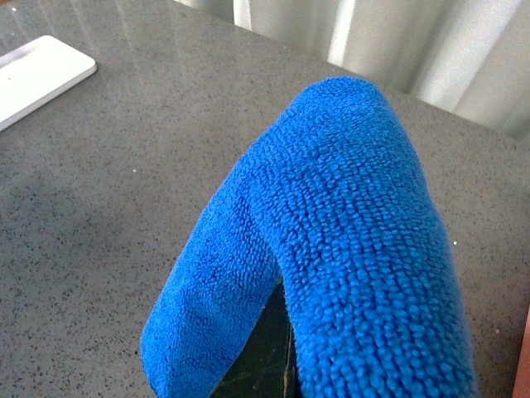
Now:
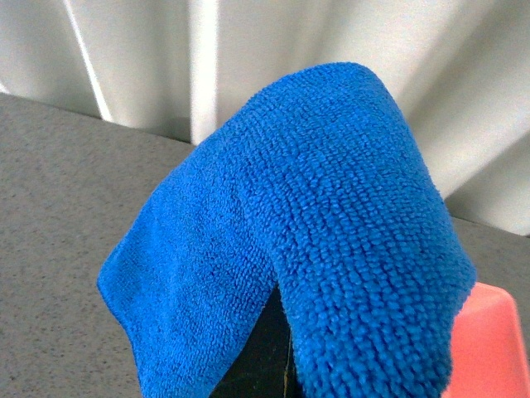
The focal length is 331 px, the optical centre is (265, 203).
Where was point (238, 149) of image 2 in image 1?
moved
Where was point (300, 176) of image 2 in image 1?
moved
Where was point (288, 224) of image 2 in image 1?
moved
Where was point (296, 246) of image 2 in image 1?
moved
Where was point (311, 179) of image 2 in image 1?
moved
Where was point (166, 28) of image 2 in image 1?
out of view
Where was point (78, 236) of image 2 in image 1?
hidden
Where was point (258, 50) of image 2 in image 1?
out of view
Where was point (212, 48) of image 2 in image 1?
out of view
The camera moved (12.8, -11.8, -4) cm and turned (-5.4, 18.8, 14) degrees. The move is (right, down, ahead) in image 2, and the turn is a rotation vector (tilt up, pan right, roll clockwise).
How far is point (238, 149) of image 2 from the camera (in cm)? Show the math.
Same point in image 1: it moved, so can't triangulate
Depth ≈ 10.4 cm
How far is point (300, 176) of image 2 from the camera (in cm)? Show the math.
Same point in image 1: it moved, so can't triangulate
Depth ≈ 8.4 cm
